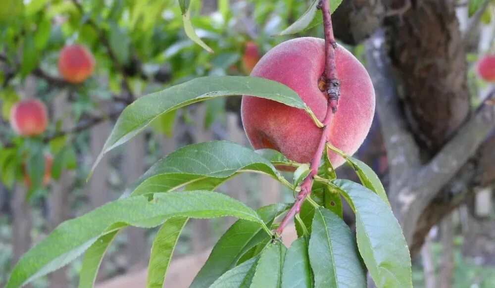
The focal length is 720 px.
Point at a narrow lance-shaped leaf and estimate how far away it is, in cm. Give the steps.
Position in the image: (192, 96)
Edges: (117, 121), (289, 88)
Size in pixels = sqrt((289 - 117)**2 + (121 - 88)**2) = 175 px
Actual size ~ 8.6 cm
Depth = focal length * actual size / size in pixels = 720 * 8.6 / 175 = 35.4 cm
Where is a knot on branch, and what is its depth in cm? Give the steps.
Position in the image: (333, 93)
Edges: (333, 78), (333, 113)
Size in pixels = 113 - 78 = 35 px
Actual size ~ 1.8 cm
Depth = focal length * actual size / size in pixels = 720 * 1.8 / 35 = 37.0 cm
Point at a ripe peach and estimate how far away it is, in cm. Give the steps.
Position in the image: (304, 81)
Edges: (241, 113), (373, 91)
Size in pixels = sqrt((373 - 241)**2 + (113 - 91)**2) = 134 px
Actual size ~ 7.1 cm
Depth = focal length * actual size / size in pixels = 720 * 7.1 / 134 = 38.1 cm
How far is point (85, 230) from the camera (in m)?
0.293
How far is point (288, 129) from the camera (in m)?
0.369
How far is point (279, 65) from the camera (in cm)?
37.8
